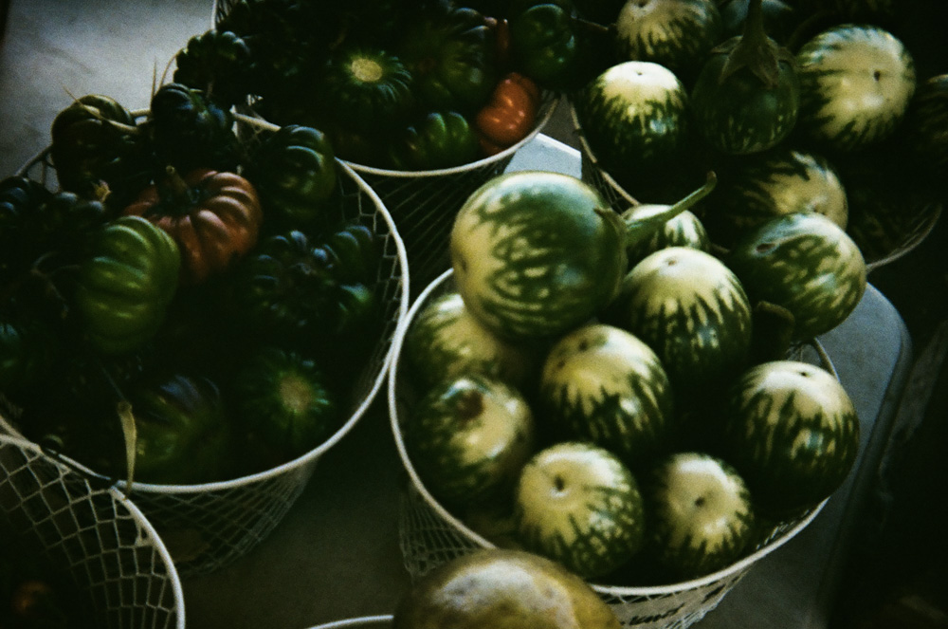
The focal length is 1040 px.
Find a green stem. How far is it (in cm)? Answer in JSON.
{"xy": [661, 212], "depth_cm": 53.0}
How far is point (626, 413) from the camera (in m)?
0.483
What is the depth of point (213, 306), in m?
0.589
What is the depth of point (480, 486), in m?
0.489
